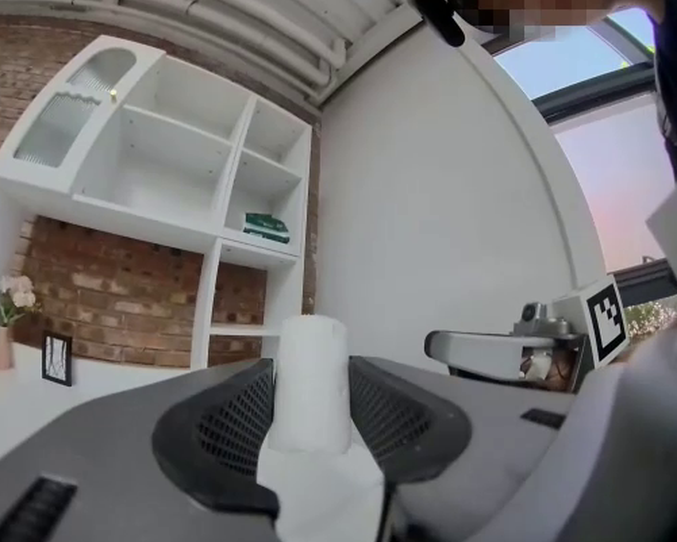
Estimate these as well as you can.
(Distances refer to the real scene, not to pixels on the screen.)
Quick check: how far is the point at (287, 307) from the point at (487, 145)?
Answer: About 0.945 meters, straight-line.
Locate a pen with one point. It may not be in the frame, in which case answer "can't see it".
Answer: can't see it
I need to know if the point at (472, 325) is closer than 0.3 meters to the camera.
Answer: No
